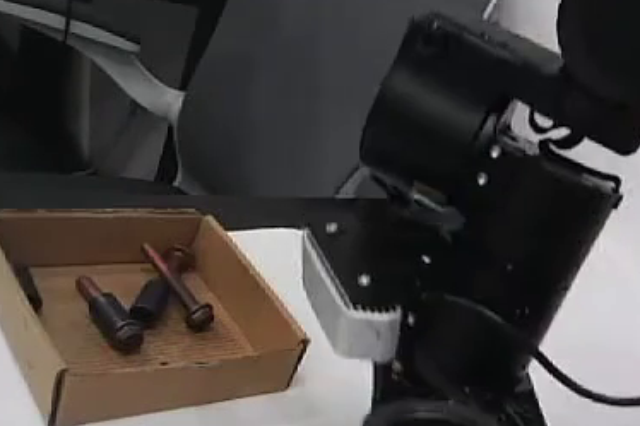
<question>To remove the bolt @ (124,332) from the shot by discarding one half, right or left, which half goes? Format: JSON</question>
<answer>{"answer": "left"}</answer>
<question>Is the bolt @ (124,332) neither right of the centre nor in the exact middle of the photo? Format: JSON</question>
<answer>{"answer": "yes"}</answer>
